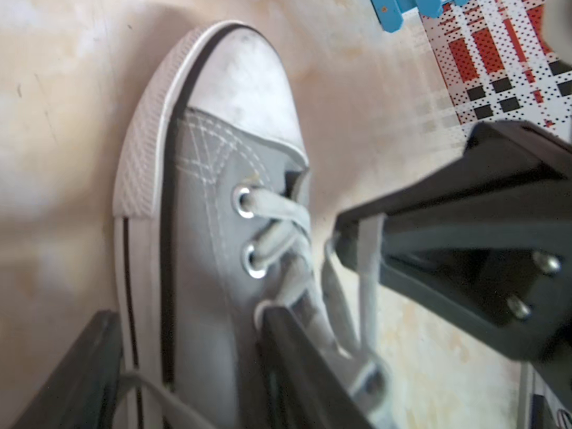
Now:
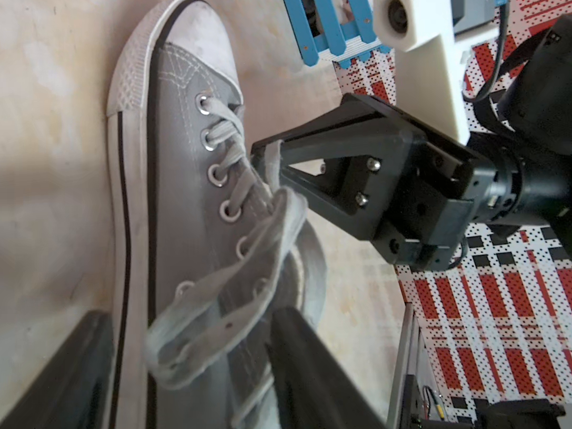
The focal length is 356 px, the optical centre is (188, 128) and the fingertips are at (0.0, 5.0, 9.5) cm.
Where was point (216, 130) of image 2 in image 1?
[265, 242]
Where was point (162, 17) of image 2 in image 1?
[183, 66]
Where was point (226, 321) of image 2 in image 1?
out of view
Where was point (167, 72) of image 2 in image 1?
[188, 159]
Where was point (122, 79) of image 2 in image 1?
[128, 168]
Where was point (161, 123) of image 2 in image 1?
[179, 246]
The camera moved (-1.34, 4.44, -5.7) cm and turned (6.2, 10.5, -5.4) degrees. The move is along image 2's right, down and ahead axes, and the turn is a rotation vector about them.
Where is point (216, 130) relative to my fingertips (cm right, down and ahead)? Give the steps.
Match in image 1: (265, 242)
Lens distortion: small
Without the rotation = (265, 242) rotated by (-6.2, -10.5, 5.4) degrees = (187, 287)
Disparity in y = 287 - 130 = 157 px
Pixels from centre = 287 - 128 = 159 px
Depth = (focal length * move down - pixels from centre * move ahead) / disparity = (356 * 4.44 - 159 * (-5.7)) / 157 = (1580.64 - (-906.3)) / 157 = 2486.94 / 157 = 15.8 cm
Right of the camera = (x - centre x) * depth / focal length = (216 - 188) * 15.8 / 356 = 1.2 cm
Down from the camera = (y - centre y) * depth / focal length = (130 - 128) * 15.8 / 356 = 0.1 cm
Offset = (right, down, depth) - fingertips = (1.2, 0.1, 15.8) - (0.0, 5.0, 9.5) = (1.2, -4.9, 6.3) cm
Would closing now pinch that exact spot? no
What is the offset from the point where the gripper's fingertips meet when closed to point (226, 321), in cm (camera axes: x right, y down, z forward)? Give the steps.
Match in image 1: out of view, so can't triangulate
Depth ≈ 11.0 cm
Right of the camera ≈ 1.2 cm
Down from the camera ≈ 5.6 cm
Offset = (right, down, depth) - fingertips = (1.2, 5.6, 11.0) - (0.0, 5.0, 9.5) = (1.2, 0.6, 1.5) cm
Would closing now pinch that exact spot? maybe
